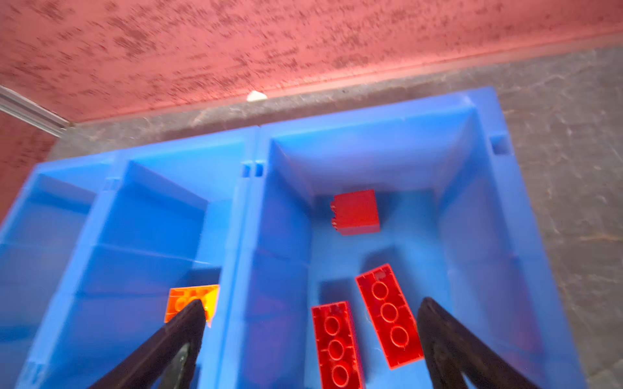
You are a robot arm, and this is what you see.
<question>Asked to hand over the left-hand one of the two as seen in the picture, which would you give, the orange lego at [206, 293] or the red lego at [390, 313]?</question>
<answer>the orange lego</answer>
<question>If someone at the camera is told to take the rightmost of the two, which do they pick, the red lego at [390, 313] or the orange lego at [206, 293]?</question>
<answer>the red lego</answer>
